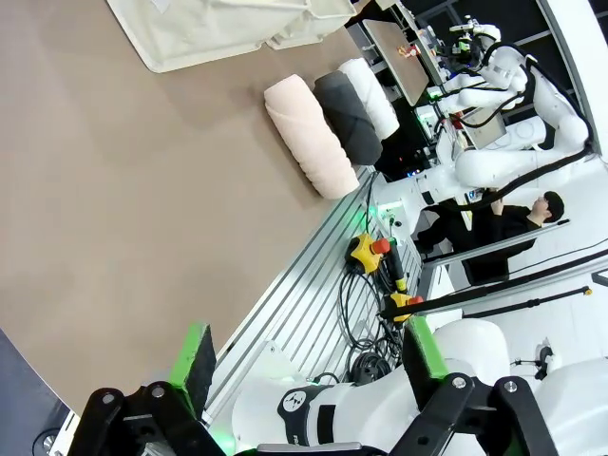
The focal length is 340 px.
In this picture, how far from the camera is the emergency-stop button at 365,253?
~862 mm
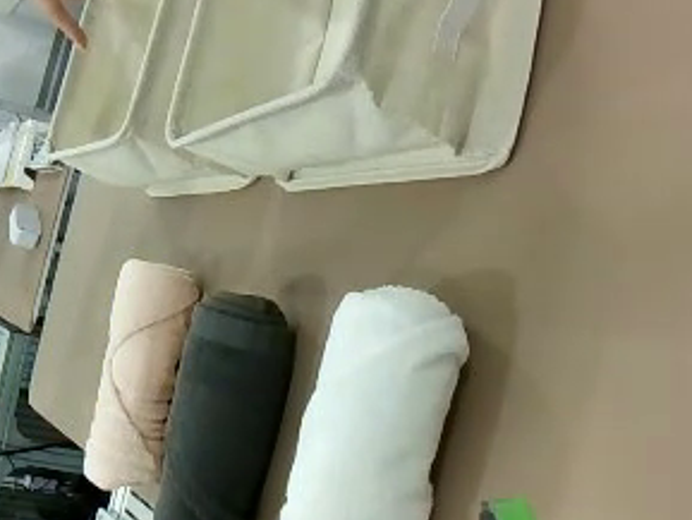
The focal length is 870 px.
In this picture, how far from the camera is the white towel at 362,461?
~469 mm
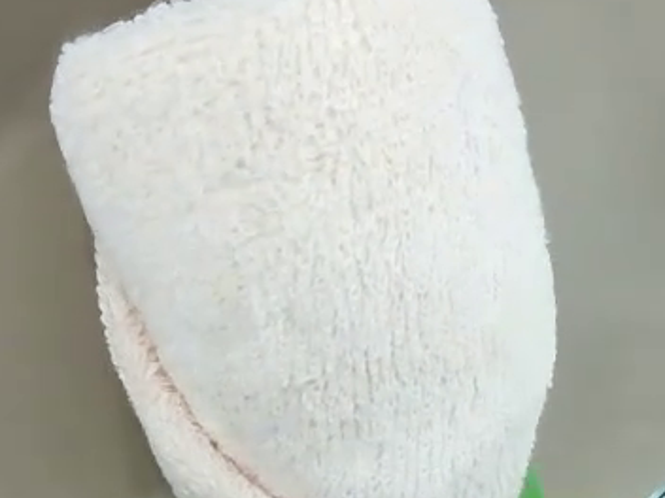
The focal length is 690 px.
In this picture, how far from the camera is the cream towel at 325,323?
~91 mm
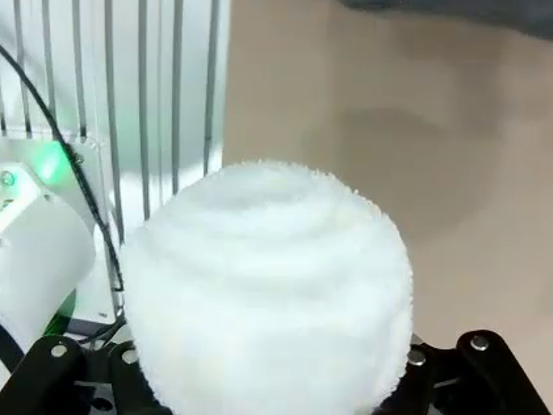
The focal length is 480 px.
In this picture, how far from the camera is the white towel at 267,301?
~84 mm
